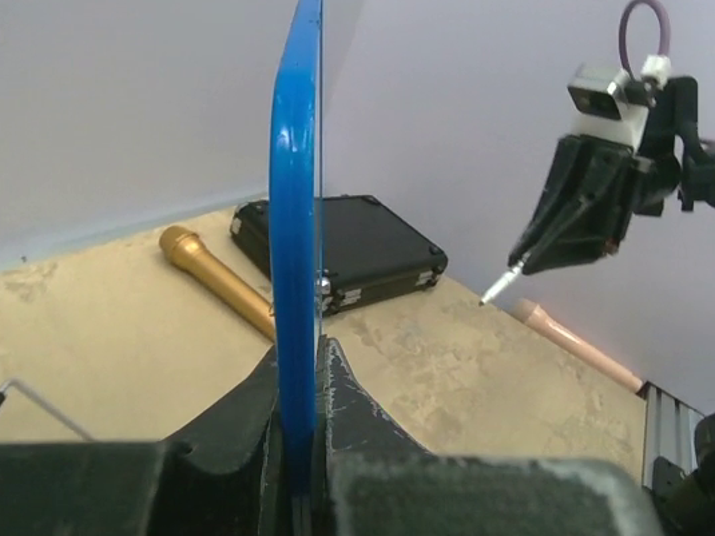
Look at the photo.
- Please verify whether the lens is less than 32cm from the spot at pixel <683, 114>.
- no
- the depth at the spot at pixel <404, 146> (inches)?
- Looks like 38.0in.
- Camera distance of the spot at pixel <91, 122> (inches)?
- About 22.7in from the camera.
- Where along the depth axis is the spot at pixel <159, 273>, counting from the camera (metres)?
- About 0.647m.
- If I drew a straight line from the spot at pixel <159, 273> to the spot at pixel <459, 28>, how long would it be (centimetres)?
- Roughly 61.8cm.
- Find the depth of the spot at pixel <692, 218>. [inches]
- I'd estimate 30.6in.
